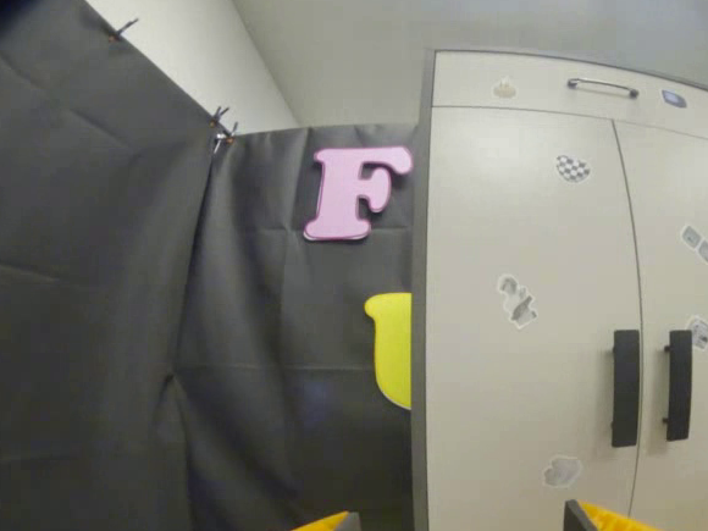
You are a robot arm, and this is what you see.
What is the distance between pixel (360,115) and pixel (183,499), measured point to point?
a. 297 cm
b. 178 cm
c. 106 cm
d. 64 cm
b
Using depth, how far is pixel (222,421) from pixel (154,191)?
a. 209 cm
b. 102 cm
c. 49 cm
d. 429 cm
c
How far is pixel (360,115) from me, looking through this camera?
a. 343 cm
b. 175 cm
b
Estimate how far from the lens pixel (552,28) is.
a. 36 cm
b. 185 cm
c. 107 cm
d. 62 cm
c
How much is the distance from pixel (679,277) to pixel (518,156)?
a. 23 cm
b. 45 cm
a
